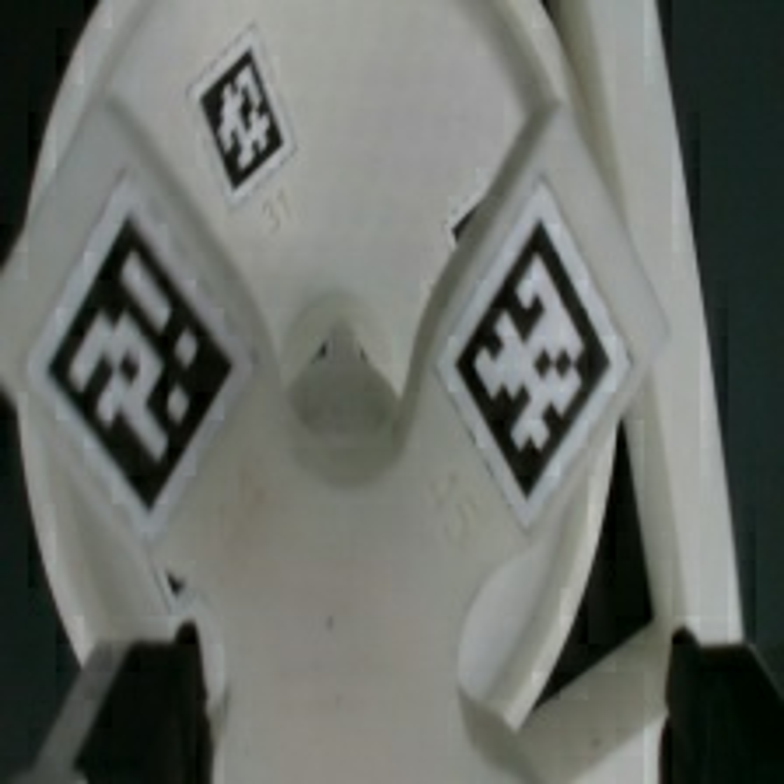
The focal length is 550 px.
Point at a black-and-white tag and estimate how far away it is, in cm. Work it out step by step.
Pixel: (537, 355)
Opposite edges: (463, 312), (607, 399)
Size in the image = √((607 − 463)² + (399 − 312)²) = 168 px
Actual size ≈ 2.7 cm
Depth = focal length × actual size ÷ size in the image = 550 × 2.7 ÷ 168 = 8.8 cm
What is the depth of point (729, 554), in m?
0.202
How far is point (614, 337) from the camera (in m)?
0.096
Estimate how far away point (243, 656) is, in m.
0.087
